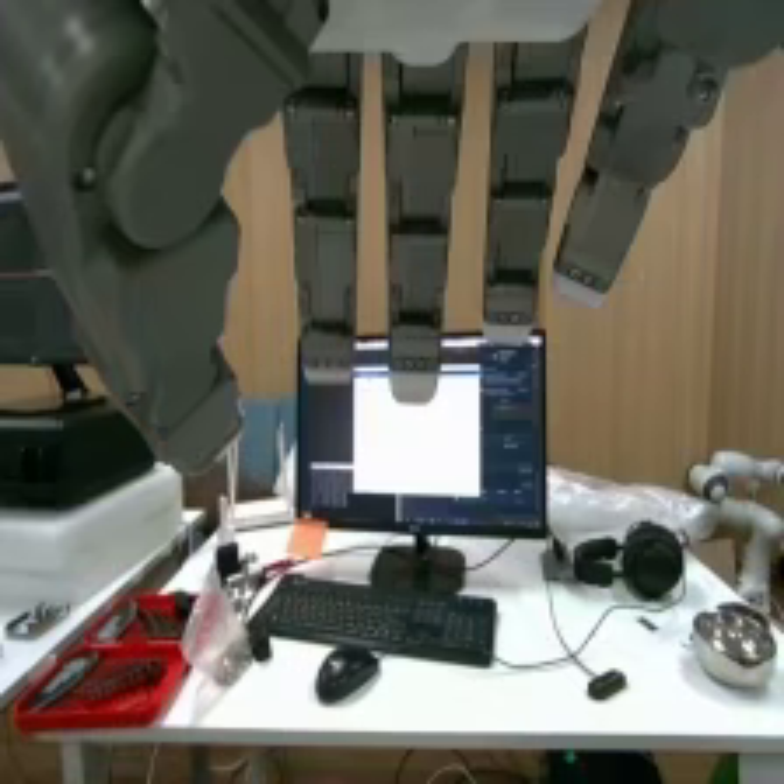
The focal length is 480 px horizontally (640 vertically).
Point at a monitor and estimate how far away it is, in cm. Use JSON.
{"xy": [470, 460], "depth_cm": 102.0}
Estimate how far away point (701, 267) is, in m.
2.494
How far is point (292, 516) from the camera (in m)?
1.331
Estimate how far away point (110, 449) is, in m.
1.090
